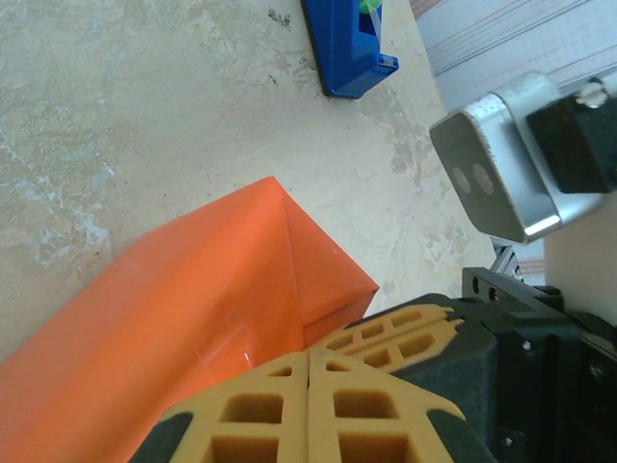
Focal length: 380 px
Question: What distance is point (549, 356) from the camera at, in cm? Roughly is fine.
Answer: 9 cm

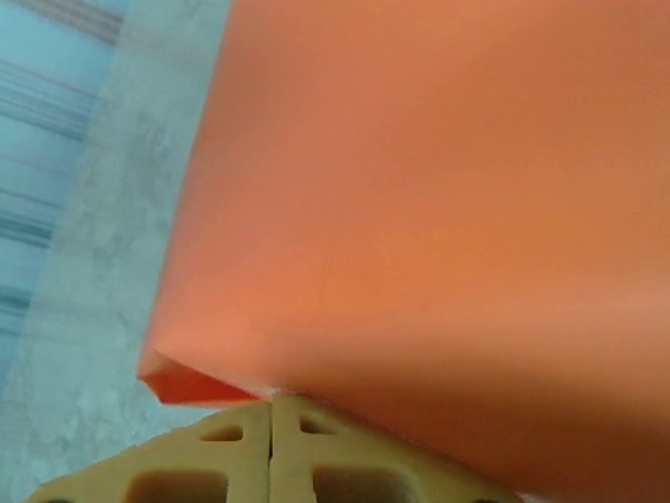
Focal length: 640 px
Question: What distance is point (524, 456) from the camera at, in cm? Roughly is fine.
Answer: 7 cm

